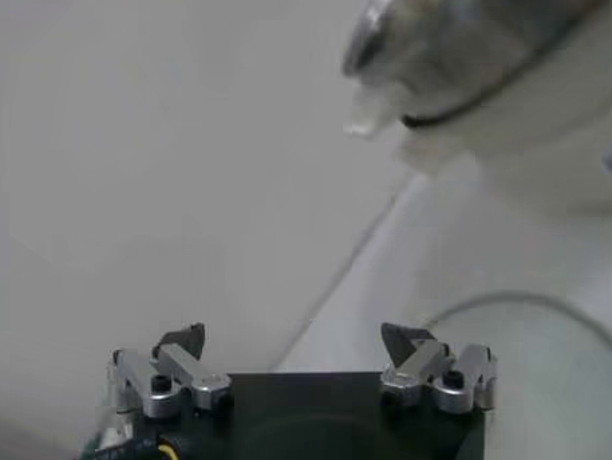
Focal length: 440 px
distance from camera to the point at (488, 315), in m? 0.406
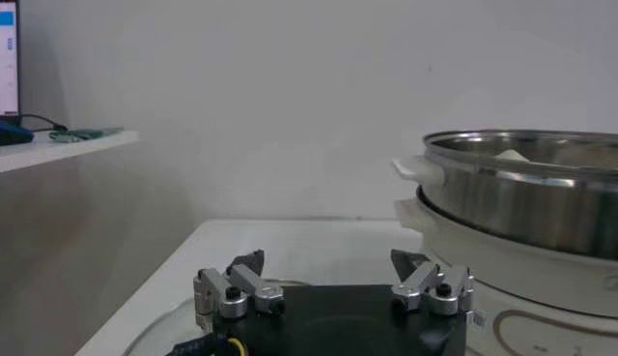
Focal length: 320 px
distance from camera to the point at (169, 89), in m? 0.674
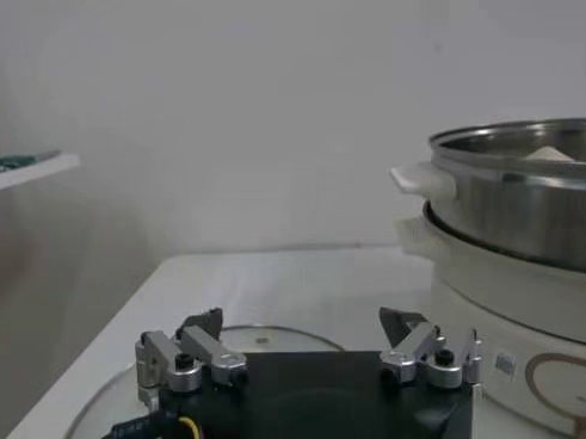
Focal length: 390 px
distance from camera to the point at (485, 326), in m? 0.334
